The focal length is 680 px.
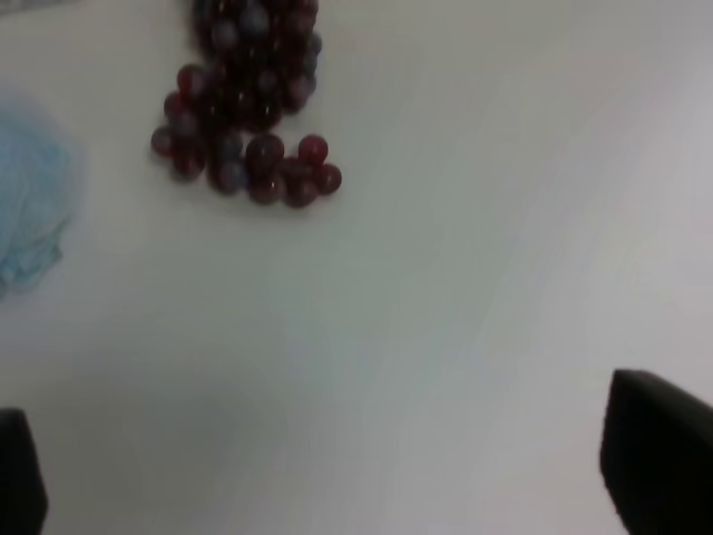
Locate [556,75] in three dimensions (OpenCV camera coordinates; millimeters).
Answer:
(127, -136, 453)

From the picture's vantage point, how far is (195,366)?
37.4cm

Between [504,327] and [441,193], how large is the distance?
0.092m

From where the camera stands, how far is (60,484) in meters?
0.349

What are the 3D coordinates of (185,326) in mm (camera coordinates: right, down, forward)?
(-99, 25, 382)

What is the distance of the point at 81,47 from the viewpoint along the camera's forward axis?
45.1 centimetres

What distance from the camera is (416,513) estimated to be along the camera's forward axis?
345 millimetres

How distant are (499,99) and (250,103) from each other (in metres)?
0.161

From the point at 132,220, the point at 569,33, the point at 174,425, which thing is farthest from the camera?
the point at 569,33

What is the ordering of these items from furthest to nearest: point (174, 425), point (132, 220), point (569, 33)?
point (569, 33), point (132, 220), point (174, 425)

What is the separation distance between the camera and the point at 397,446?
35.8 cm

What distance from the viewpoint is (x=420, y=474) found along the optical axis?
35.3 cm

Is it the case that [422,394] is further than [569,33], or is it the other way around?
[569,33]

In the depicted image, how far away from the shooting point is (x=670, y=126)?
44.0cm

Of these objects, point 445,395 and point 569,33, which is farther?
point 569,33

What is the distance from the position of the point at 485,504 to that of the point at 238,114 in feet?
0.842

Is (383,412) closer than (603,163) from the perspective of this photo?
Yes

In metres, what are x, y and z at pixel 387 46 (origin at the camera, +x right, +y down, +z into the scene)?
(0.016, -0.158, 0.459)

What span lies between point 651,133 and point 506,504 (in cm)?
25.1

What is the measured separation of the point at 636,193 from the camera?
0.420 meters

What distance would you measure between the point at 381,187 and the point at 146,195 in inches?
5.59

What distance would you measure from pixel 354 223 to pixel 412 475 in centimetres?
14.9

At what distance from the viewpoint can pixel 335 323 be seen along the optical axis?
0.384 m
